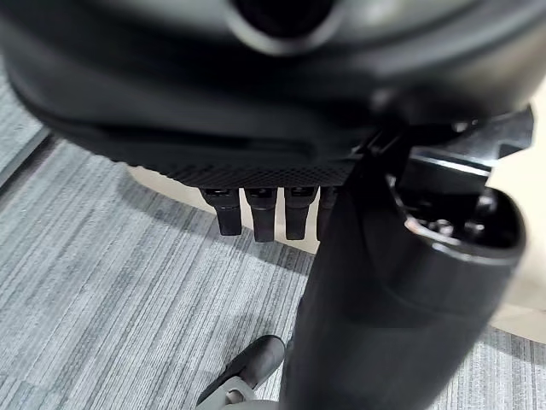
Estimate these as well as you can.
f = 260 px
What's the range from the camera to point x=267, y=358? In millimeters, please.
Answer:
approx. 502mm
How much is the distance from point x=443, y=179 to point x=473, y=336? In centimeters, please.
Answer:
approx. 4cm
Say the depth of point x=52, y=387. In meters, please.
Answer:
approx. 0.48m
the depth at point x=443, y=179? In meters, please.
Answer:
approx. 0.06m
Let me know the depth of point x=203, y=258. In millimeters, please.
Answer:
approx. 586mm
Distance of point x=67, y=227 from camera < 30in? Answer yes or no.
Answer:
yes
